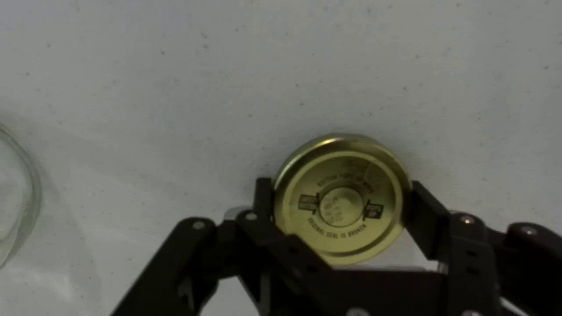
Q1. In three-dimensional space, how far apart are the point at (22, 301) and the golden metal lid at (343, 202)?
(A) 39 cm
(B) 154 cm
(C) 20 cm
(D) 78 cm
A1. (C) 20 cm

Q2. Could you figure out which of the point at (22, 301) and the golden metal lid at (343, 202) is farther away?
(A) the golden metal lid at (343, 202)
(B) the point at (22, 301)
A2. (B) the point at (22, 301)

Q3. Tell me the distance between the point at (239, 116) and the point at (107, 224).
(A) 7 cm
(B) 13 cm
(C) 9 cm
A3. (C) 9 cm

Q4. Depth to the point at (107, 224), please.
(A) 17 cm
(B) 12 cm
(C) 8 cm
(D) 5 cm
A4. (A) 17 cm

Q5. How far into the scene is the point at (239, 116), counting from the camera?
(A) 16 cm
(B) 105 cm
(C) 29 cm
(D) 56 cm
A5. (A) 16 cm

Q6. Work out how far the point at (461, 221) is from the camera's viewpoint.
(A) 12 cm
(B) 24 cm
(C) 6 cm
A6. (A) 12 cm

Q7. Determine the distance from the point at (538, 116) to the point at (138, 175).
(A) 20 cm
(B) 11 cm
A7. (A) 20 cm

